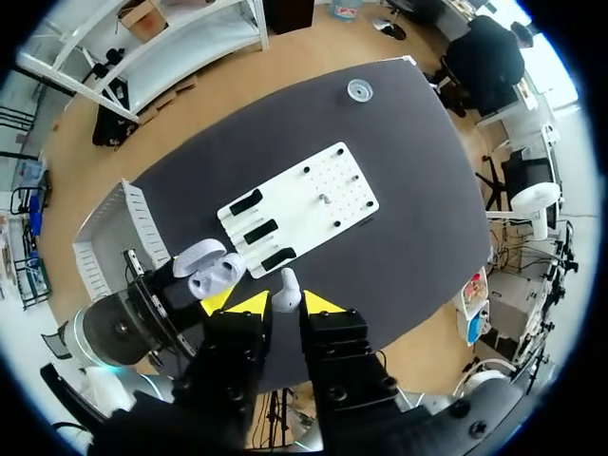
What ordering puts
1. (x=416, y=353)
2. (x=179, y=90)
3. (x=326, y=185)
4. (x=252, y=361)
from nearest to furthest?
1. (x=252, y=361)
2. (x=326, y=185)
3. (x=179, y=90)
4. (x=416, y=353)

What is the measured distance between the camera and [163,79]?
93.5cm

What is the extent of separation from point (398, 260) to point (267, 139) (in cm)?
38.7

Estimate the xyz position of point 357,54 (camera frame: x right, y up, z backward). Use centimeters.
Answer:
(50.3, 128.5, -108.2)

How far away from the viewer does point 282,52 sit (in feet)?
3.539

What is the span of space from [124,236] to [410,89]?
33.75 inches

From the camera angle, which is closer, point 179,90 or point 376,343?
point 376,343

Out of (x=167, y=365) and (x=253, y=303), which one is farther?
(x=167, y=365)

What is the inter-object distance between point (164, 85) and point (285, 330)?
5.154 ft

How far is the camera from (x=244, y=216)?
0.387 meters

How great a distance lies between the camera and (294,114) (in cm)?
38.4

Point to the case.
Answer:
[216, 270]

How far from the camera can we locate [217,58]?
960 millimetres

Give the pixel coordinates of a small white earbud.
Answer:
[286,288]

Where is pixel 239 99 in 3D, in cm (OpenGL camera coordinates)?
(-33.9, 79.3, -109.8)

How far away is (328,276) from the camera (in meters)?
0.400

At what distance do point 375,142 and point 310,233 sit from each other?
24.6cm

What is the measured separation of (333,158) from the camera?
38.4cm

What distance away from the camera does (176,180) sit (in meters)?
0.389
